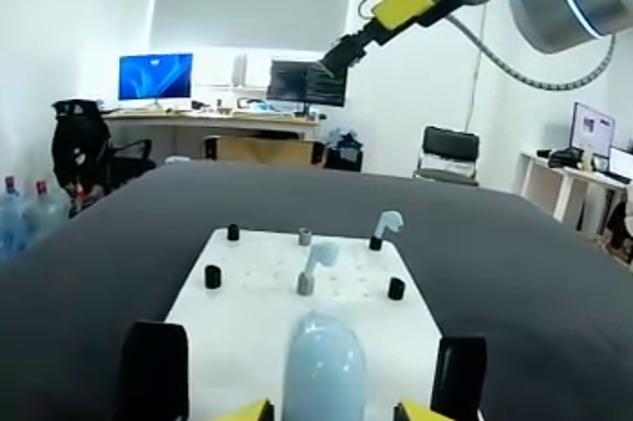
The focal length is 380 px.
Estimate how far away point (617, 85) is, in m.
2.32
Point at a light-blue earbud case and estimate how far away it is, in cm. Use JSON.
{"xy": [324, 394], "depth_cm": 8.9}
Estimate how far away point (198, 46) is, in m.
2.37
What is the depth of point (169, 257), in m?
0.29
